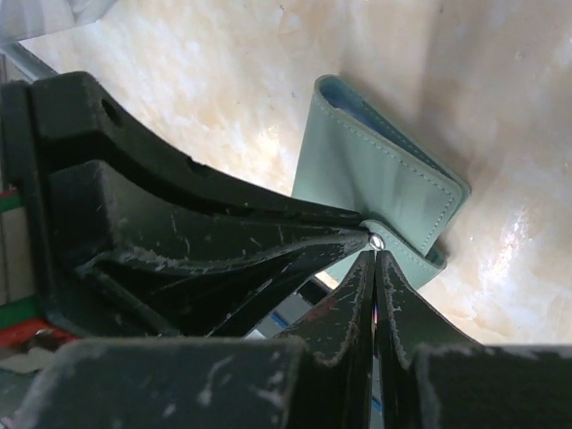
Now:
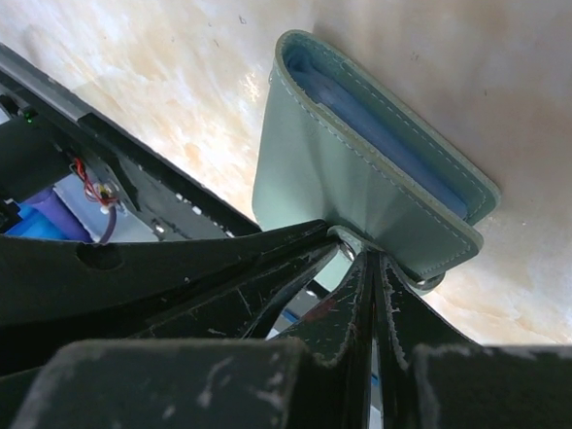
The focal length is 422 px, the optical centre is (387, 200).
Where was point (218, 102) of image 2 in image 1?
[265, 148]
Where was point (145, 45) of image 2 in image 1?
[214, 104]
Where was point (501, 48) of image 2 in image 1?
[454, 125]
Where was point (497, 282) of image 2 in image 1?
[459, 287]
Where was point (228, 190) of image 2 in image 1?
hidden
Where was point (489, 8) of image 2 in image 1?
[447, 102]
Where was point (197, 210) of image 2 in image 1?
hidden
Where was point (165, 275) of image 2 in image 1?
moved
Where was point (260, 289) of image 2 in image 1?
moved
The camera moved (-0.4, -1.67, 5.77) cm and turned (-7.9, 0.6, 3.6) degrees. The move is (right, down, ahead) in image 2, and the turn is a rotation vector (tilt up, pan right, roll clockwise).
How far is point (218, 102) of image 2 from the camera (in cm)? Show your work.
Same point in image 1: (265, 148)
Lens distortion: small
Corrected for the turn = (265, 148) rotated by (7.9, -0.6, -3.6) degrees = (252, 96)
Shift in x = 252 − 218 = 34 px
Pixels from centre = 252 − 387 = -135 px
Depth = (focal length × move right − pixels from centre × move ahead) ÷ shift = (422 × (-0.4) − (-135) × 5.77) ÷ 34 = (-168.8 − (-778.95)) ÷ 34 = 610.15 ÷ 34 = 17.9 cm
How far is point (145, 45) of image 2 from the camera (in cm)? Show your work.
Same point in image 1: (214, 104)
Lens distortion: small
Corrected for the turn = (214, 104) rotated by (7.9, -0.6, -3.6) degrees = (194, 52)
Shift in x = 194 − 145 = 49 px
Pixels from centre = 194 − 387 = -193 px
Depth = (focal length × move right − pixels from centre × move ahead) ÷ shift = (422 × (-0.4) − (-193) × 5.77) ÷ 49 = (-168.8 − (-1113.61)) ÷ 49 = 944.81 ÷ 49 = 19.3 cm
